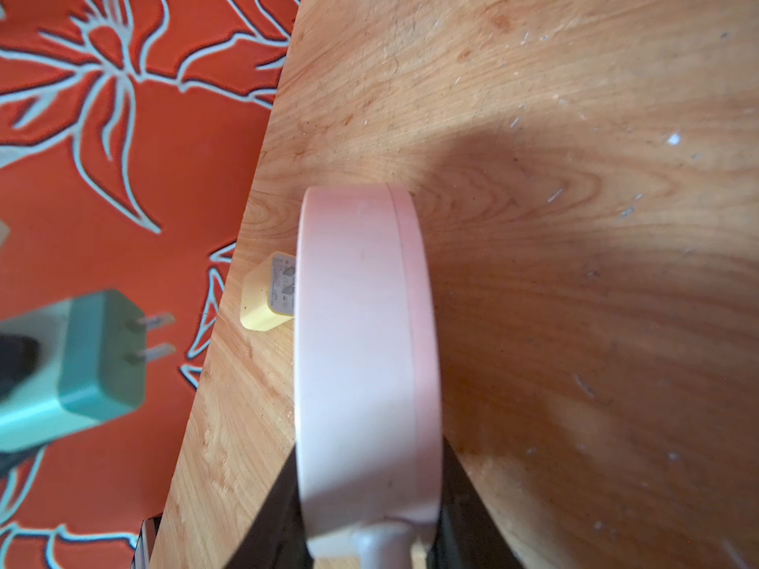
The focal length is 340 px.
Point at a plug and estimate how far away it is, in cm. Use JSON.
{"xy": [82, 388], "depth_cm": 10.6}
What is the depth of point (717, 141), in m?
0.088
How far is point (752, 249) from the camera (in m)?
0.079
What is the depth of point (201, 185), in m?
0.405
